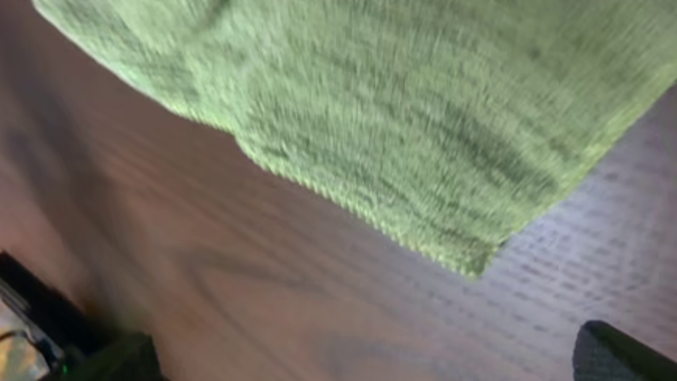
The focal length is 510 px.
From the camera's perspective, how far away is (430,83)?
0.404ft

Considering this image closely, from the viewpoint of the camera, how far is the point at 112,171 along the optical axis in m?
0.287

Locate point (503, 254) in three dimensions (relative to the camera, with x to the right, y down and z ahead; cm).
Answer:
(4.8, 1.8, 14.4)

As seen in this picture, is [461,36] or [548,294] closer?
[461,36]

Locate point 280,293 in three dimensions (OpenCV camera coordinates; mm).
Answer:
(-26, 46, 230)

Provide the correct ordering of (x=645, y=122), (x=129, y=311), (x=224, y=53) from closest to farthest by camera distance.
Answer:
(x=645, y=122), (x=224, y=53), (x=129, y=311)

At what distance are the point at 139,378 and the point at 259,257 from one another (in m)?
0.140

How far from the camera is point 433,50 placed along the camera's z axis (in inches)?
4.68

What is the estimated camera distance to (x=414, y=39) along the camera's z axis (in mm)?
119

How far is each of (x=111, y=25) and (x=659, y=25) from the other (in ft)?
0.589

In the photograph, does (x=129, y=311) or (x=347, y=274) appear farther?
(x=129, y=311)

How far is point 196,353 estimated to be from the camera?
0.327 m

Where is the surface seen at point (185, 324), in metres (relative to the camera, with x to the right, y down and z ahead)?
(-0.094, 0.083, 0.318)

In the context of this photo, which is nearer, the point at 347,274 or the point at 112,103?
the point at 347,274

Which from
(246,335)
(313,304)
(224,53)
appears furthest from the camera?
(246,335)

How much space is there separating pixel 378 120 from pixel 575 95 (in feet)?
0.157

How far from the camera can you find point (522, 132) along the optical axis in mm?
120

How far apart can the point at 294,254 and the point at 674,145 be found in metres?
0.144

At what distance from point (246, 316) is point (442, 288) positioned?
0.131 meters

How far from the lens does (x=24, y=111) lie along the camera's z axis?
0.331 meters

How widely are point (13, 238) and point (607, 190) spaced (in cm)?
53.3

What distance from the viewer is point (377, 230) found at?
17.3cm

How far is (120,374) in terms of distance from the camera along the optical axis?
8.3 centimetres
